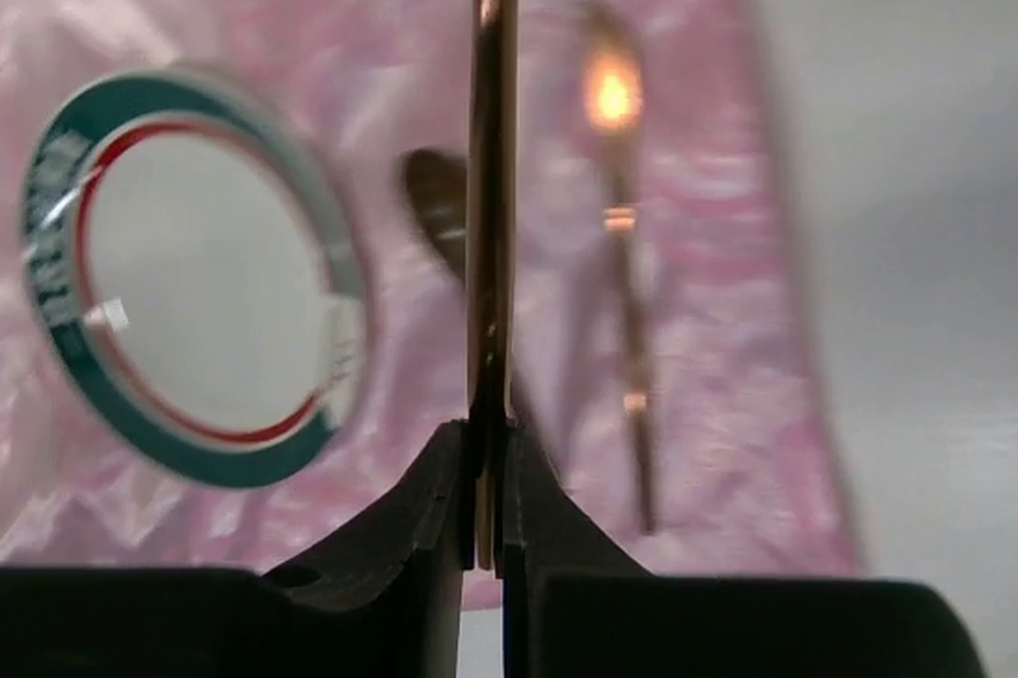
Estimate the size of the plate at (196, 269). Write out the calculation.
Physical size ≈ 19.8 cm
Opposite edges: (95, 84), (299, 467)
Apparent size = √((299 − 95)² + (467 − 84)²) = 434 px
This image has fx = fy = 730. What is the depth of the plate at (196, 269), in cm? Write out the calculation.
Distance = focal length × physical size / apparent size = 730 × 19.8 / 434 = 33.3 cm
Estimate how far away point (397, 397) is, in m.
0.327
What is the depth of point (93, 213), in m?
0.364
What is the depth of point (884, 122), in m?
0.243
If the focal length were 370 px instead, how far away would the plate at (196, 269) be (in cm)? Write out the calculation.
Distance = focal length × physical size / apparent size = 370 × 19.8 / 434 = 16.9 cm
